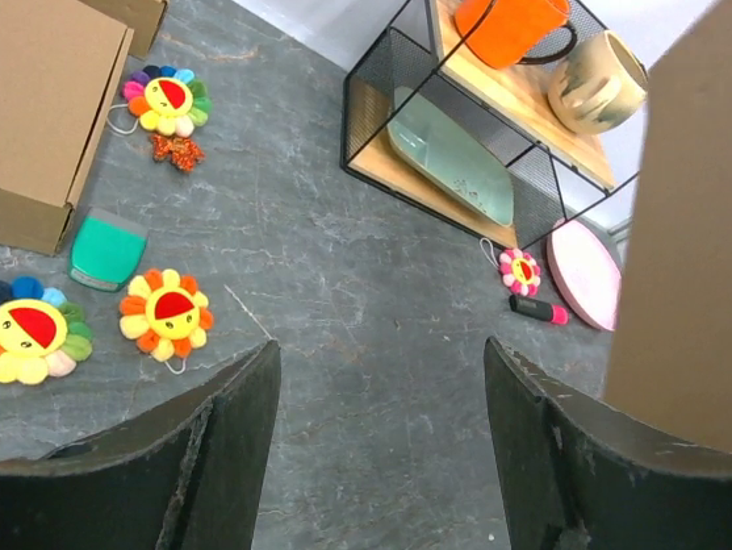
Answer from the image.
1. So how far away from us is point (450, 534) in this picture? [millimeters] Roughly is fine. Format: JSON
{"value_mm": 451}
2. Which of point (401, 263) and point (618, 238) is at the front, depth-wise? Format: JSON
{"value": "point (401, 263)"}
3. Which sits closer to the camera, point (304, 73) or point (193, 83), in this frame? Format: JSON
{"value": "point (193, 83)"}
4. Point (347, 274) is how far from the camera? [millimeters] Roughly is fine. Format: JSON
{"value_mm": 520}
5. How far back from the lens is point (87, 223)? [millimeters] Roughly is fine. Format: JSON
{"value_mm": 364}
